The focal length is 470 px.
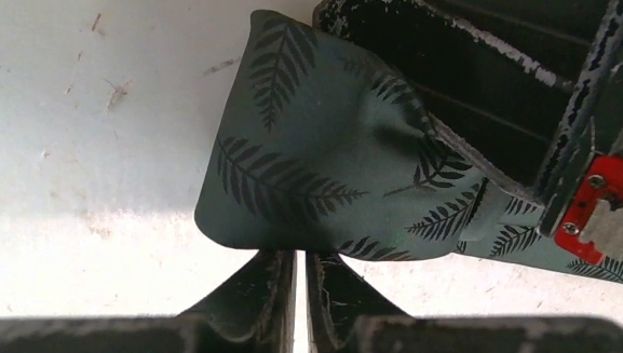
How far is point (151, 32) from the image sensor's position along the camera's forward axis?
0.419ft

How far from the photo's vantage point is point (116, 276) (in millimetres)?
154

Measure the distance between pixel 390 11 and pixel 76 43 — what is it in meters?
0.08

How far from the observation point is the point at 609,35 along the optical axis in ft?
0.21

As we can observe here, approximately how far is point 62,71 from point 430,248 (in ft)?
0.39

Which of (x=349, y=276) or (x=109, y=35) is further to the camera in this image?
(x=109, y=35)

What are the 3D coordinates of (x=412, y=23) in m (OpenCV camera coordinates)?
(0.023, -0.035, 0.107)

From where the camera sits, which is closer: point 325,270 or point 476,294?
point 325,270

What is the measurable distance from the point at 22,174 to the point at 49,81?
1.14 inches

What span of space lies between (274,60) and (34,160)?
7.9 cm

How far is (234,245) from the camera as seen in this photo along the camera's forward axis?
0.12 metres

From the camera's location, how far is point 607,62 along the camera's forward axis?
0.217ft

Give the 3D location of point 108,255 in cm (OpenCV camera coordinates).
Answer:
(-6.7, 2.6, 15.0)

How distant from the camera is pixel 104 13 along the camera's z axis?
0.12 m

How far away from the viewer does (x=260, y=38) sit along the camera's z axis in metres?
0.11

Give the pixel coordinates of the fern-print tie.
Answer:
[320,166]

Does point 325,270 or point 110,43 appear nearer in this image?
point 325,270

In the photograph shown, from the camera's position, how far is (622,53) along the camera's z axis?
0.06 metres
